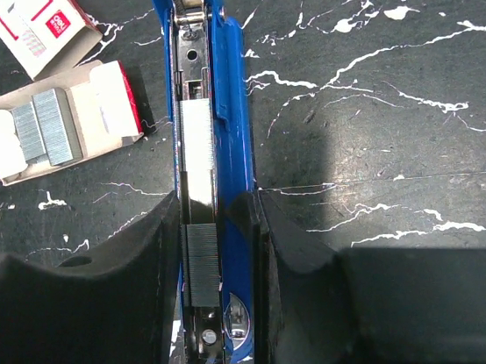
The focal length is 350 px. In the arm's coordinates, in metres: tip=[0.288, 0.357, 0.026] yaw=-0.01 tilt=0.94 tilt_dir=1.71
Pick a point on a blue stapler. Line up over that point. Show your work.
Blue stapler: at (207, 103)
Spot straight below the gripper: (217, 196)
Offset right in the image ≈ 0.003 m
Offset up in the image ≈ 0.035 m
Image right, in the arm's axes = (cos(yaw), sin(yaw)) = (cos(-0.01), sin(-0.01)) = (1.000, -0.010)
Image up, in the arm's axes = (-sin(yaw), cos(yaw)) = (0.010, 1.000)
Move = offset right × image right + offset up × image up = 0.003 × (1.000, -0.010) + 0.035 × (0.010, 1.000) = (0.003, 0.035) m
New position = tip + move = (0.288, 0.357) + (0.003, 0.035) = (0.291, 0.392) m
Length of the move = √(0.003² + 0.035²) = 0.035 m
Lined up before moving (within 0.02 m)? 0.035 ≥ 0.02, so no
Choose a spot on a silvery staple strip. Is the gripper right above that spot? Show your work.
Silvery staple strip: at (52, 105)
Spot straight below the gripper: (217, 196)
Offset right in the image ≈ -0.080 m
Offset up in the image ≈ 0.042 m
Image right, in the arm's axes = (cos(yaw), sin(yaw)) = (cos(-0.01), sin(-0.01)) = (1.000, -0.010)
Image up, in the arm's axes = (-sin(yaw), cos(yaw)) = (0.010, 1.000)
Move = offset right × image right + offset up × image up = -0.080 × (1.000, -0.010) + 0.042 × (0.010, 1.000) = (-0.080, 0.043) m
New position = tip + move = (0.288, 0.357) + (-0.080, 0.043) = (0.208, 0.400) m
Length of the move = √((-0.080)² + 0.043²) = 0.091 m
Lined up (within 0.02 m)? 0.091 ≥ 0.02, so no
